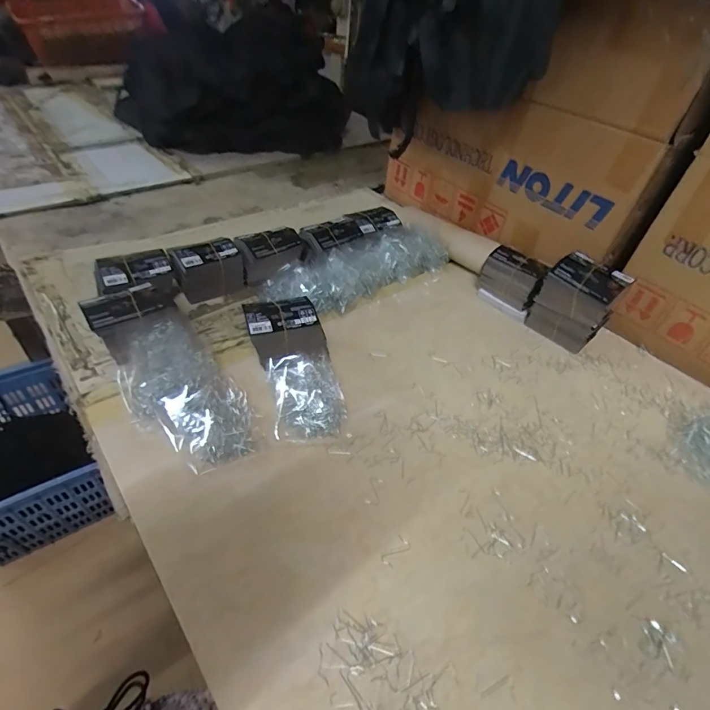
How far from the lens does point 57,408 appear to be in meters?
1.169

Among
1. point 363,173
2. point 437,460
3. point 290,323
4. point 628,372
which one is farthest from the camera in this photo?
point 363,173

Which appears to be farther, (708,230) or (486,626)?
(708,230)

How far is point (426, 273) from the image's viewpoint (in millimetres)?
808

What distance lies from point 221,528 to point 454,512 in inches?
10.03

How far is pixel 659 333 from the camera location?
691 millimetres

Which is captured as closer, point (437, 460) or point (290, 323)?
point (437, 460)

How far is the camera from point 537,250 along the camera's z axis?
2.615 feet

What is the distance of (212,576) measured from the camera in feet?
1.305

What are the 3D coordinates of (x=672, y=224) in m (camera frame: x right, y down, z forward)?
(0.477, -0.196, 0.622)

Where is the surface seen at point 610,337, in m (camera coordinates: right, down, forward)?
(0.449, -0.030, 0.726)

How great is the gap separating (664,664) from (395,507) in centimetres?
28.0

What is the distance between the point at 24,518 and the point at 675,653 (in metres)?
1.152

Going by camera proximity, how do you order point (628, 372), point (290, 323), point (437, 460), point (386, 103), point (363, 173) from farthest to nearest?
point (363, 173) → point (386, 103) → point (628, 372) → point (290, 323) → point (437, 460)

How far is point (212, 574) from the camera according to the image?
1.307 feet

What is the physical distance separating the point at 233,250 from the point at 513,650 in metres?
0.639

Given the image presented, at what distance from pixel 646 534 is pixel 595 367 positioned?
0.893 feet

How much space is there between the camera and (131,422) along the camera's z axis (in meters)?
0.507

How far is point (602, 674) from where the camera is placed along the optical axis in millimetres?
376

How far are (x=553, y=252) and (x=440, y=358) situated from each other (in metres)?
0.331

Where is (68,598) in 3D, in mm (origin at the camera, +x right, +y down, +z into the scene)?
(-665, 567, 962)

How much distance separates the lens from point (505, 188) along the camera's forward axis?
2.638 ft

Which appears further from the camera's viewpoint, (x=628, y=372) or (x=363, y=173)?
(x=363, y=173)
